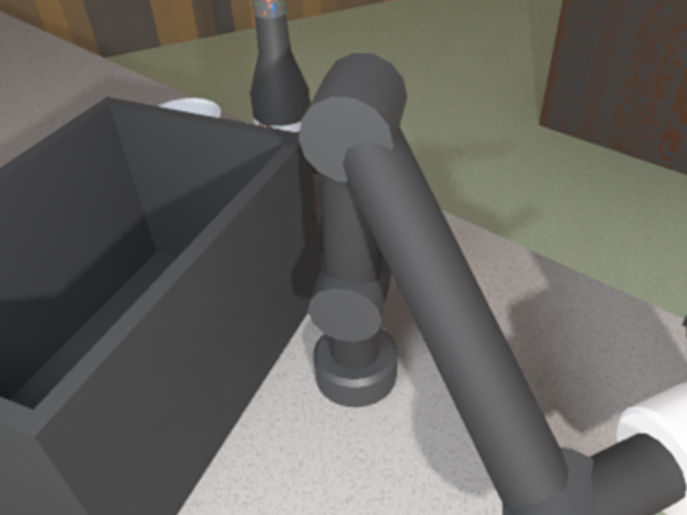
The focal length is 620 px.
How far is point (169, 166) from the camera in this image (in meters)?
0.57

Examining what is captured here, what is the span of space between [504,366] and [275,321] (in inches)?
9.62

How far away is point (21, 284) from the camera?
502 mm

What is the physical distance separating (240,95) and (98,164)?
94.05 inches

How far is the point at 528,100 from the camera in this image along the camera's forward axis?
270.2 centimetres

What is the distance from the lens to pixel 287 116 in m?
0.62

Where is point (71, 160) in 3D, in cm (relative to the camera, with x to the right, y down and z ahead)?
(-22.7, -8.1, 52.4)

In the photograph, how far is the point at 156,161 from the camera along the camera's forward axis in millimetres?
571

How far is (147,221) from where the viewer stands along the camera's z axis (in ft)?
2.07

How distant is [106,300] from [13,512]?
234mm

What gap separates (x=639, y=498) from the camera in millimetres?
308

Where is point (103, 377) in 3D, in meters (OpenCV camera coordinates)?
(-0.127, 0.064, 0.326)

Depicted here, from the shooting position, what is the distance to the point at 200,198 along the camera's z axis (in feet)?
1.90

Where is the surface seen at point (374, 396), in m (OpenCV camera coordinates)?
(0.024, 0.112, 0.488)

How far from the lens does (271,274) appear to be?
1.601 feet
